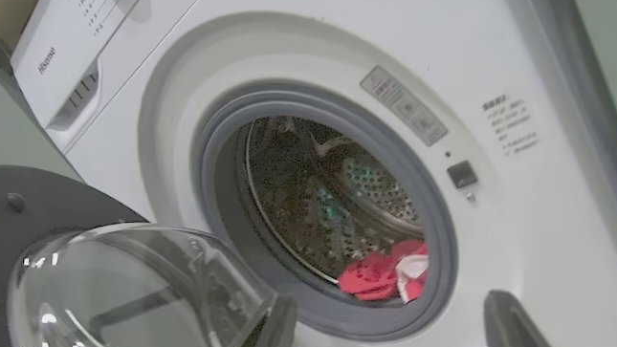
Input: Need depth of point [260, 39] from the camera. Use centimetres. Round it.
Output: 49 cm
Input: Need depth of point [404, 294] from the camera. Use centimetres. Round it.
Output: 63 cm
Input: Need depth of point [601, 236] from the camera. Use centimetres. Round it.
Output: 36 cm
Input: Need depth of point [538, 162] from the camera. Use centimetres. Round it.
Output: 37 cm
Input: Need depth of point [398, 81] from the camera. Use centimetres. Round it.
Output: 43 cm
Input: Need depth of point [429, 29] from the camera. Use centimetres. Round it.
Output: 37 cm
